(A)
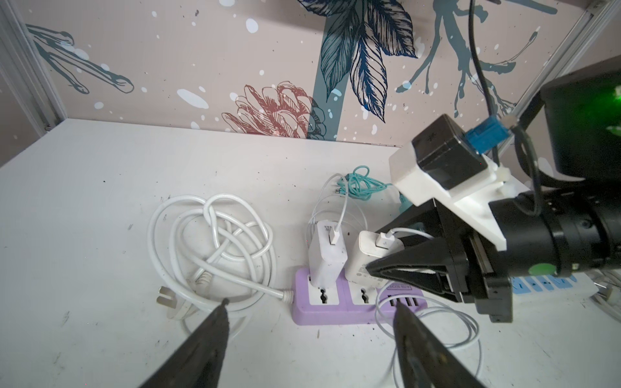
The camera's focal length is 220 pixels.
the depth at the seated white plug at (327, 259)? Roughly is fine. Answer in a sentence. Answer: I'd say 22 centimetres.
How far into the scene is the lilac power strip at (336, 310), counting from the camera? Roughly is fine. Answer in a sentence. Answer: The camera is 23 centimetres from the lilac power strip at (336, 310).
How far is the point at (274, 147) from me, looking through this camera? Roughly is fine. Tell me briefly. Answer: Estimated at 51 centimetres.
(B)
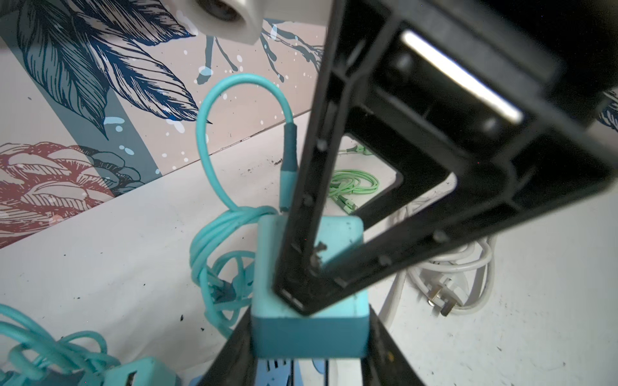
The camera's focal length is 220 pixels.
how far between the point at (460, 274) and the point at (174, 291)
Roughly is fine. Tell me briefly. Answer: Close to 31 centimetres.
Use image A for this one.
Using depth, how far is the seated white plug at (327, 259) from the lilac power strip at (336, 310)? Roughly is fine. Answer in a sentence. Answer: The distance is about 6 centimetres.
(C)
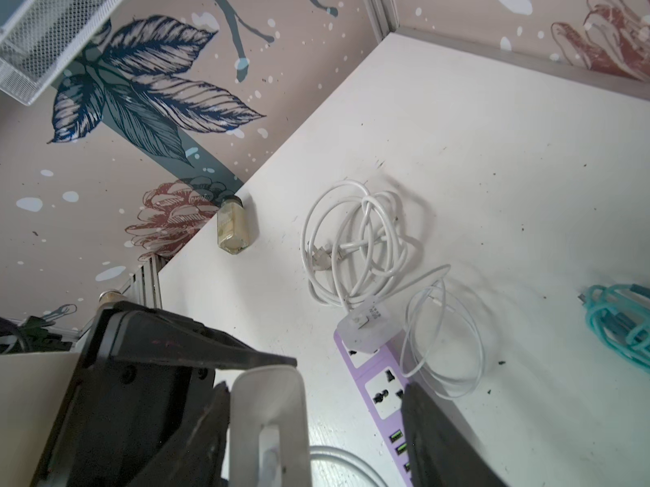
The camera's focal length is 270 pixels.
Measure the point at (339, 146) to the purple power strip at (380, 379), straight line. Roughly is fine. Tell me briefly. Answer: Just about 37 centimetres.
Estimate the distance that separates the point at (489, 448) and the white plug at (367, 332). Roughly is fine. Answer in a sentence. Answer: It comes to 14 centimetres.
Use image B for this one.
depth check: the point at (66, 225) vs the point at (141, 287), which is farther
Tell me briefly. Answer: the point at (66, 225)
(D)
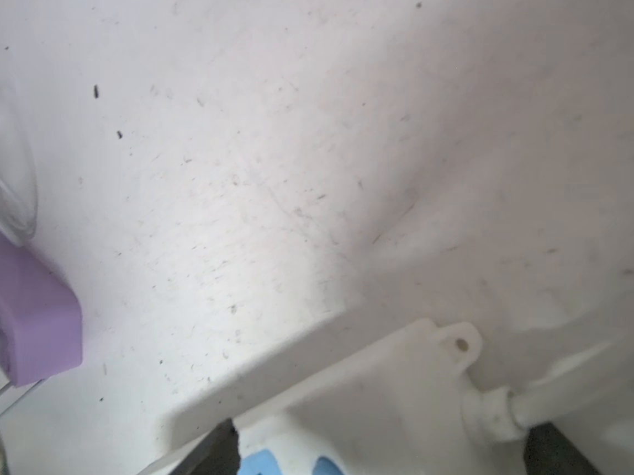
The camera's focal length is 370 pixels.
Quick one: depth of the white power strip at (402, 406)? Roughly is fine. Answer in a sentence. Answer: It's roughly 9 centimetres from the lens.
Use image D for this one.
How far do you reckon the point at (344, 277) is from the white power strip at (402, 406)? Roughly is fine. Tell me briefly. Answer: ~5 centimetres
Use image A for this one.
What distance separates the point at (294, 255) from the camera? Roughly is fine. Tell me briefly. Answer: 31 centimetres, roughly.
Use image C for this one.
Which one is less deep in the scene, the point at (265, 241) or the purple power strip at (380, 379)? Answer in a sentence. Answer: The purple power strip at (380, 379) is closest.
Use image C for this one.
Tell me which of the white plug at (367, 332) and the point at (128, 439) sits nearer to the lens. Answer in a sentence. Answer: The point at (128, 439) is nearer the lens.
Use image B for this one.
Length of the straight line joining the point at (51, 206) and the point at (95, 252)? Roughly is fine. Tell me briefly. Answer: Estimated: 16 centimetres.
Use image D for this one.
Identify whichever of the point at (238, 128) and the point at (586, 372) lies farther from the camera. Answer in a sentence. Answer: The point at (238, 128) is the more distant one.
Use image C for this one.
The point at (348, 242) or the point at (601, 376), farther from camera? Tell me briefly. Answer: Farther: the point at (348, 242)
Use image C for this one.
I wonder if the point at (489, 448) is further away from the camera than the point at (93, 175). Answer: No
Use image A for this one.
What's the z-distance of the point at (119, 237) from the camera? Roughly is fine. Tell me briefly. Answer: About 28 centimetres from the camera.
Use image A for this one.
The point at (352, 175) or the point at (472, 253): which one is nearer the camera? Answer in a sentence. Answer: The nearer one is the point at (472, 253).
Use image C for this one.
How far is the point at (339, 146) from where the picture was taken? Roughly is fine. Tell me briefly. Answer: Roughly 50 centimetres from the viewpoint.
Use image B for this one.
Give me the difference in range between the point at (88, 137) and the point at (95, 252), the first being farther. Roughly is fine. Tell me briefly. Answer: Roughly 7 centimetres.
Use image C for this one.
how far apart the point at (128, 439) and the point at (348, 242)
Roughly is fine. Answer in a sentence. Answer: They're about 30 centimetres apart.
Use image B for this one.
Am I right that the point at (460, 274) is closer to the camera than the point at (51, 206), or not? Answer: Yes
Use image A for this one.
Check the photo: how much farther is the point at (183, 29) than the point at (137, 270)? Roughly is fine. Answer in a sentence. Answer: The point at (183, 29) sits 17 centimetres further back.
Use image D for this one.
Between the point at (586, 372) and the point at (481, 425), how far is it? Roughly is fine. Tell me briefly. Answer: ~3 centimetres
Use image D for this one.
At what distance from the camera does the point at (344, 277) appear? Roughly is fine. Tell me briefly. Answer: About 12 centimetres.
